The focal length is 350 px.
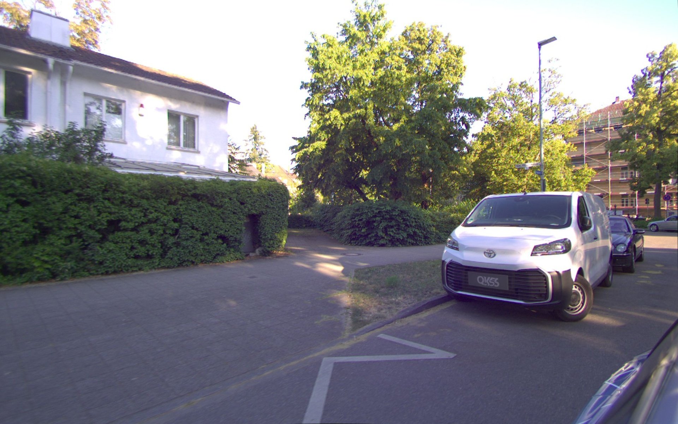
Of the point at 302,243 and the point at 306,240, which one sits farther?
the point at 306,240

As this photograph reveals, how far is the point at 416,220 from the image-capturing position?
1614 cm

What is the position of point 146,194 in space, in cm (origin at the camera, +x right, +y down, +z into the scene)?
(-460, -31, 858)

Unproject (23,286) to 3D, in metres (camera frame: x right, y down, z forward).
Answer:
(-5.89, 1.42, 6.64)

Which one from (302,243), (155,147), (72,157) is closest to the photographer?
(72,157)

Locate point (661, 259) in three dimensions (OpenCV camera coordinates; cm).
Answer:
(1010, 152, 1082)

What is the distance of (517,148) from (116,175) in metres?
25.6

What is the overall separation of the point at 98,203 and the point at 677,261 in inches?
614

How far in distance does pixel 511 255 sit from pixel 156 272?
739cm

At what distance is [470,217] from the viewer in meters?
6.28

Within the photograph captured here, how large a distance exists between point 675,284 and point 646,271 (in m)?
1.72

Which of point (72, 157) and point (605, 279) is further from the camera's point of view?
point (72, 157)

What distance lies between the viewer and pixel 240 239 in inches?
406

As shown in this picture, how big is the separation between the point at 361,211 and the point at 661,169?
33327 mm

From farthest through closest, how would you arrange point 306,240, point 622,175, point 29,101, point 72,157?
point 622,175, point 306,240, point 29,101, point 72,157

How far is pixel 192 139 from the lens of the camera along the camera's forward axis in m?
15.4

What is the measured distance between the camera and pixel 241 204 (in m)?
10.3

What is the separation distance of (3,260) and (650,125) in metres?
45.6

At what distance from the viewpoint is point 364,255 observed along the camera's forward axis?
1128 centimetres

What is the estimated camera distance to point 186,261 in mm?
9101

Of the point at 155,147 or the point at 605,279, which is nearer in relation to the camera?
the point at 605,279

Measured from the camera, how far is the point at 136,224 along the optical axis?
30.1 ft

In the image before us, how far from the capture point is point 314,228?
102ft
